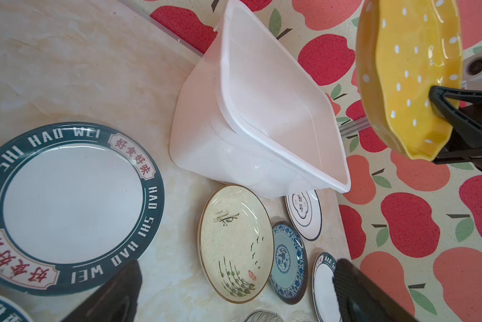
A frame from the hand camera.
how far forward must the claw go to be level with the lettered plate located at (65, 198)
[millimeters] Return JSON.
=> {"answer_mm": 122}
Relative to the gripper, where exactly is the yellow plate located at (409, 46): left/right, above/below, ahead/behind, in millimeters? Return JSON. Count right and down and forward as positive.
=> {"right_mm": 172, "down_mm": -86, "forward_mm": 165}
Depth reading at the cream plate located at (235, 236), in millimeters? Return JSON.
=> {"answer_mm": 376}
